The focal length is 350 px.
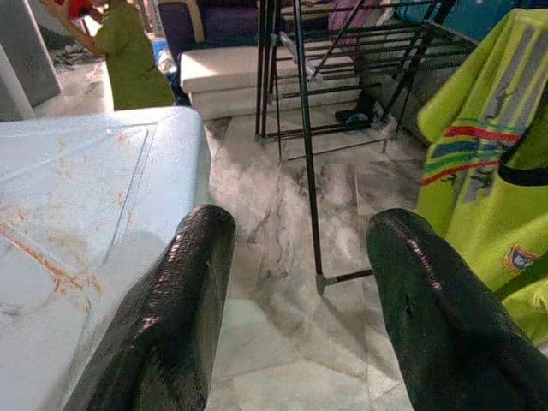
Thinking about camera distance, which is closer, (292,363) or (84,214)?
(84,214)

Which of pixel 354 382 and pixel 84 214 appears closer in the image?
pixel 84 214

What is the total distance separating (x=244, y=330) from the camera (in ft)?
2.909

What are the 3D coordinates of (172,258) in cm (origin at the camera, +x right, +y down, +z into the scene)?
(-2.1, 1.1, 7.0)

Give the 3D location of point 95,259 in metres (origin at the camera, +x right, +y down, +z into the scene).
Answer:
(-0.083, 0.024, 0.158)

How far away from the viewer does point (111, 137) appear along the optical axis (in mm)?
238

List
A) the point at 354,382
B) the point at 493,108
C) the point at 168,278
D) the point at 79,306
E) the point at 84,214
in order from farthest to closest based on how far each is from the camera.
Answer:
the point at 354,382, the point at 493,108, the point at 84,214, the point at 79,306, the point at 168,278

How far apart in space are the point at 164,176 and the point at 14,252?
8.1 cm

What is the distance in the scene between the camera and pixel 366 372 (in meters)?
0.811

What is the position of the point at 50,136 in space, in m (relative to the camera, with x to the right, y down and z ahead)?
(-0.159, -0.048, 0.241)

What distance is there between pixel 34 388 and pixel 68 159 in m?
0.144

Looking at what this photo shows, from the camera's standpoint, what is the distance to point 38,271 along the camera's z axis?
155mm

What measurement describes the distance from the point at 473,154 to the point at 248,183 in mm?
892

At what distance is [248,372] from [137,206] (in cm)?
73.9

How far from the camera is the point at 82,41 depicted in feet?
3.384

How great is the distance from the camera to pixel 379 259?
0.095m

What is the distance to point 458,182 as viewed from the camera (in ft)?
1.717

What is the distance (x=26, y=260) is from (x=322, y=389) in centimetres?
76.8

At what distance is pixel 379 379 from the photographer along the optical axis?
798 millimetres

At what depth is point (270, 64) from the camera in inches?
44.19

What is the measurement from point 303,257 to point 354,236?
0.187m

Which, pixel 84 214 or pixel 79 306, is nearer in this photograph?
pixel 79 306

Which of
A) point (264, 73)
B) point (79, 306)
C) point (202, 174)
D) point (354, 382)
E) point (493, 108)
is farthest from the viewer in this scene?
point (264, 73)
